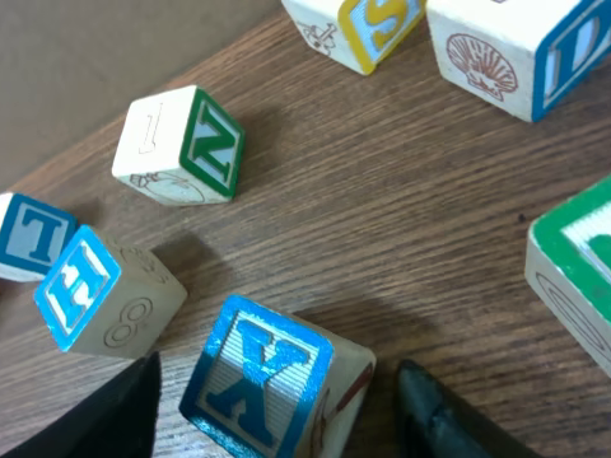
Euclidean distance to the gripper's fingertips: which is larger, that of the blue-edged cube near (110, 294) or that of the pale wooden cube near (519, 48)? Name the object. pale wooden cube
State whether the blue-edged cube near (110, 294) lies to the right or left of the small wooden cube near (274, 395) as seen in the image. left
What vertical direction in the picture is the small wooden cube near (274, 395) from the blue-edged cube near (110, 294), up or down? down
